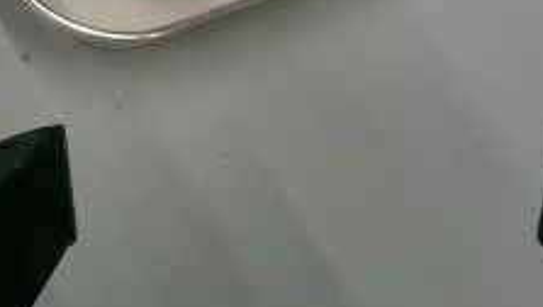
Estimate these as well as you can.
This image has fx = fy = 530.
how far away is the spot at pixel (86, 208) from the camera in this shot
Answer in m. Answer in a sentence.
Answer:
It's about 0.133 m away.
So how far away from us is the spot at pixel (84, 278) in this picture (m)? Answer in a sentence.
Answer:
I'd estimate 0.128 m.
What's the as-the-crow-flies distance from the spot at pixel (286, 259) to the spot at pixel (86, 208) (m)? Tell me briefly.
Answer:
Straight line: 0.054 m.
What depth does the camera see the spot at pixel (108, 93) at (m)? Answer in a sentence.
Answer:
It's about 0.145 m away.
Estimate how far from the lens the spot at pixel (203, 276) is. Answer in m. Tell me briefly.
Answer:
Depth: 0.138 m.
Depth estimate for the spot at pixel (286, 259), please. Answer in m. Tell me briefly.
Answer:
About 0.147 m.
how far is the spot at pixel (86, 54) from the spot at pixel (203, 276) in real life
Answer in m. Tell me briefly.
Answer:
roughly 0.069 m
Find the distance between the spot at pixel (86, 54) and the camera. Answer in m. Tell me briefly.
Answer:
0.146 m from the camera.
